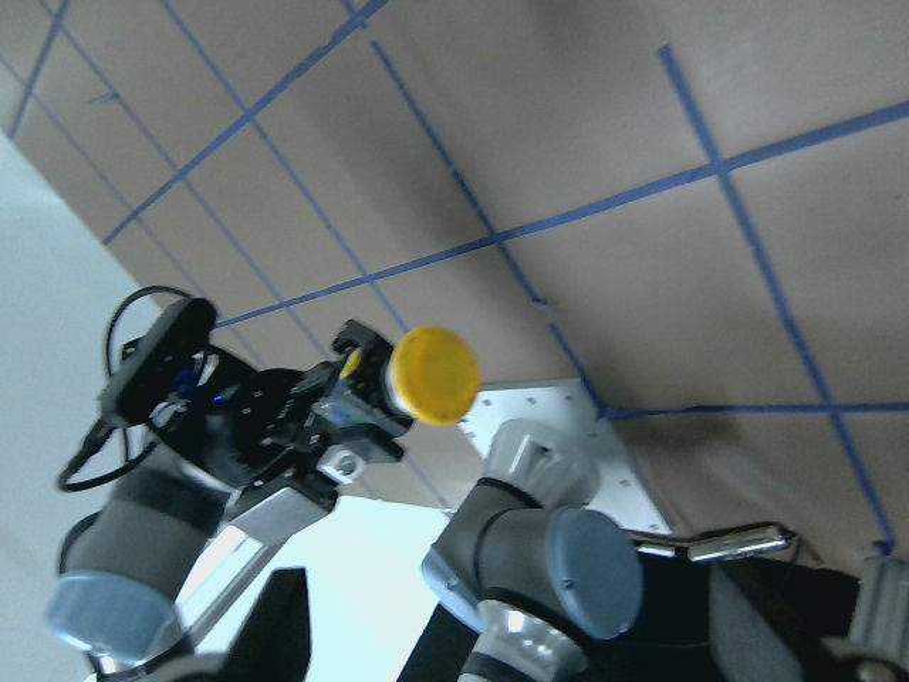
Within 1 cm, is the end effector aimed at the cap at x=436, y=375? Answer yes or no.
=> no
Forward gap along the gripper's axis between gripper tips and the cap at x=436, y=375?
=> Roughly 0.187 m.
